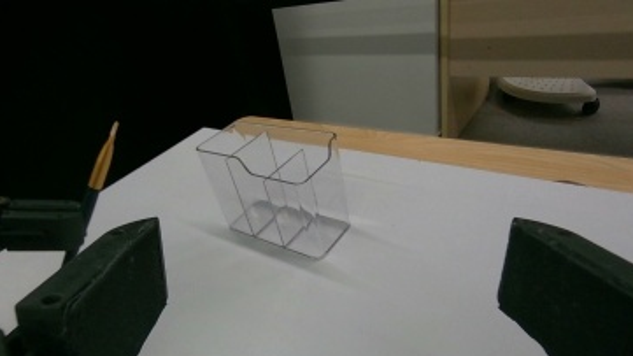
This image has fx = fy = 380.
Looking at the picture, what's the actual width of the organizer located at [270, 151]?
A. 2.9 inches
B. 5.2 inches
B

Tell me the distance from the viewpoint to the pencil located at [97, 178].
A. 4.2 inches
B. 2.0 inches
C. 8.9 inches
C

What depth would a depth sensor at the camera report for the organizer located at [270, 151]?
A. 14.9 inches
B. 28.1 inches
A

